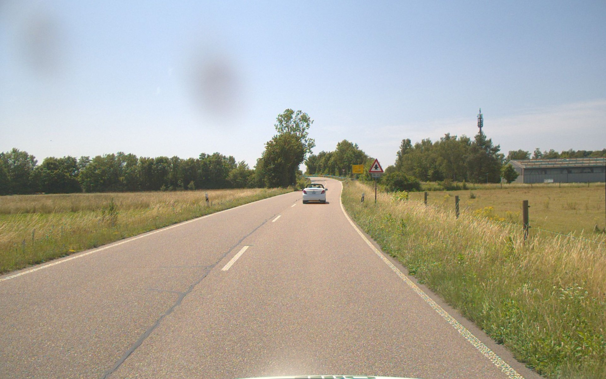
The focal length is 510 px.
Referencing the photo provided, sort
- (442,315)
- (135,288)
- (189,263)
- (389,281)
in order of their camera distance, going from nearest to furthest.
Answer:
(442,315)
(135,288)
(389,281)
(189,263)

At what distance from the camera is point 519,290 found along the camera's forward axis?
20.5 ft

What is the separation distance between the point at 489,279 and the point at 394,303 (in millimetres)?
1421

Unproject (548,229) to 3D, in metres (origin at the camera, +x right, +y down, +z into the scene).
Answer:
(9.44, 1.61, 20.02)

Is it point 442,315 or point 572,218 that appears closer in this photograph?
point 442,315

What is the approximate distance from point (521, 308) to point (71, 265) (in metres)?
7.93

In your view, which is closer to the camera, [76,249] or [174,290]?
[174,290]

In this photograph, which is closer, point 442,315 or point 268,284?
point 442,315

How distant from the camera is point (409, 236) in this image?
13235 millimetres

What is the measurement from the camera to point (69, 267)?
9320 millimetres

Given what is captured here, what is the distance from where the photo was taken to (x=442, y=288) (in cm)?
752

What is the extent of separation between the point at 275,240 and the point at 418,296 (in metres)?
7.32

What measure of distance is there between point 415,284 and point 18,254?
8258 millimetres

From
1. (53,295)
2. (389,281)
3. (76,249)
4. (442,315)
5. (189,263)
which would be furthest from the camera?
(76,249)

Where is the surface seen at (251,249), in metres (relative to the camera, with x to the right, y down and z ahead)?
(-1.34, 1.43, 12.09)

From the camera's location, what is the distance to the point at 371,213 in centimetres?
2181

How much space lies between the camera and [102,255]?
10926 mm

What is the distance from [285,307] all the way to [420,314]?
1696mm

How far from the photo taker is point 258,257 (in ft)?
35.6

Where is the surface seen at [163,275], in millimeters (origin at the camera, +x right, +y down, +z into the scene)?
(-2485, 1450, 8743)

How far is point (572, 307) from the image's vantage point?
505 cm

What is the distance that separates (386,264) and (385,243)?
9.17 ft

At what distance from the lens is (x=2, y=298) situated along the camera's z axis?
671 cm
